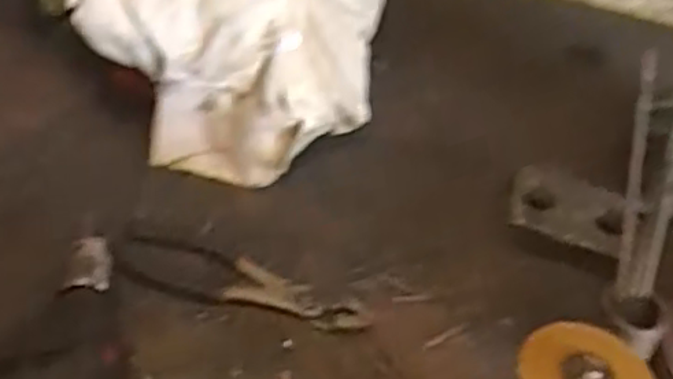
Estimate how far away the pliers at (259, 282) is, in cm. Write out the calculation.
Edges: (122, 251), (371, 323)
True span across the view ≈ 19.9 cm
Apparent span = sqrt((371 - 122)^2 + (323 - 251)^2) = 259 px
Focal length ≈ 810 px
Distance from the camera = focal length * true span / apparent span = 810 * 19.9 / 259 = 62.2 cm
